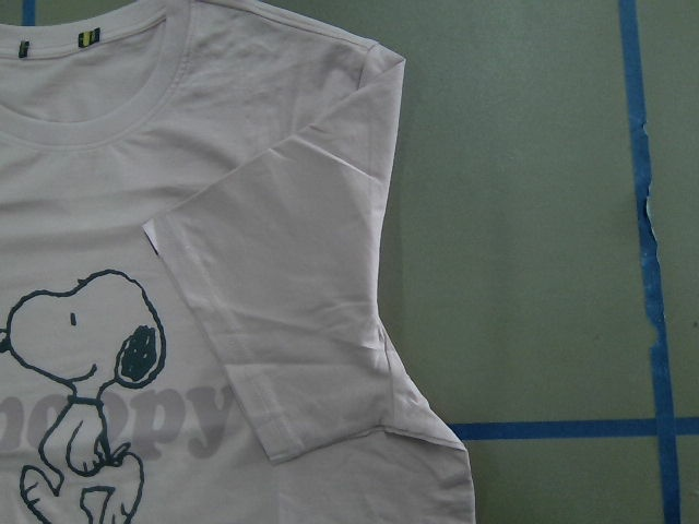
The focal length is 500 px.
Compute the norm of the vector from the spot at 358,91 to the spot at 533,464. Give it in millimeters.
Approx. 252mm
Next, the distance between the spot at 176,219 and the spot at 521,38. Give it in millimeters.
Approx. 248mm
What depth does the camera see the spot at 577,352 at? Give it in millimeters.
Approx. 297mm
